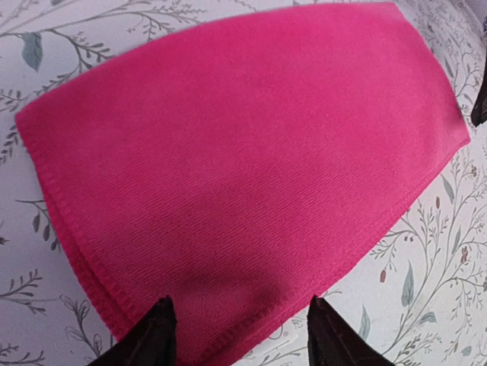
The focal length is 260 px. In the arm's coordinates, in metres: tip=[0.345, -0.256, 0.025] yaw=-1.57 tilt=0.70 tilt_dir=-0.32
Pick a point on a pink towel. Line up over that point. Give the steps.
Pink towel: at (222, 168)
Spot straight below the gripper: (236, 305)
Offset right in the picture: about -0.006 m
Offset up in the picture: about 0.060 m
Picture right, in the arm's axes = (cos(yaw), sin(yaw)) = (cos(-1.57), sin(-1.57)) = (0.001, -1.000)
Picture up, in the arm's axes = (-sin(yaw), cos(yaw)) = (1.000, 0.001)
Move = offset right * picture right + offset up * picture up = -0.006 * (0.001, -1.000) + 0.060 * (1.000, 0.001) = (0.060, 0.006) m
New position = tip + move = (0.345, -0.256) + (0.060, 0.006) = (0.405, -0.250) m
Distance to move = sqrt(0.060^2 + 0.006^2) = 0.060 m
Lined up to begin with (within 0.02 m)? 0.060 >= 0.02, so no
